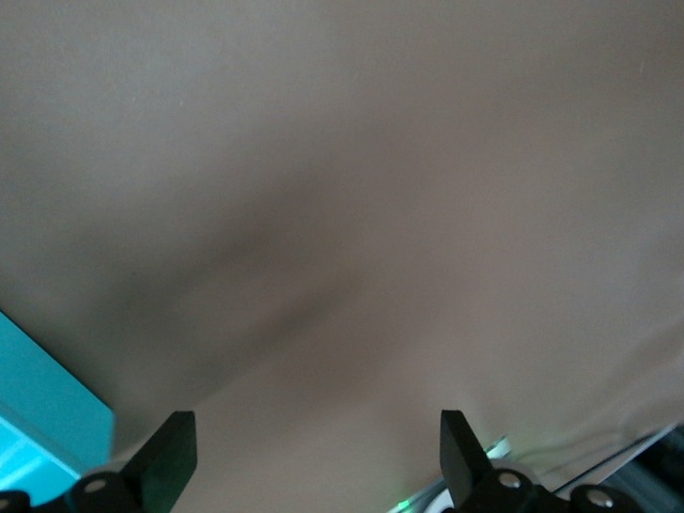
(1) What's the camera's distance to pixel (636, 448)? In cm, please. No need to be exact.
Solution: 73
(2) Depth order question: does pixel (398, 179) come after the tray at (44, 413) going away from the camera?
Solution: Yes.
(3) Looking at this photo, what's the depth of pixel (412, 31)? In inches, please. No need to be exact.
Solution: 15
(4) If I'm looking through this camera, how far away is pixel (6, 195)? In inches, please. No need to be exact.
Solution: 12
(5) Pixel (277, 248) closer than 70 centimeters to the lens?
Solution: Yes.
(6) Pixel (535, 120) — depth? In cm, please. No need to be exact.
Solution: 44
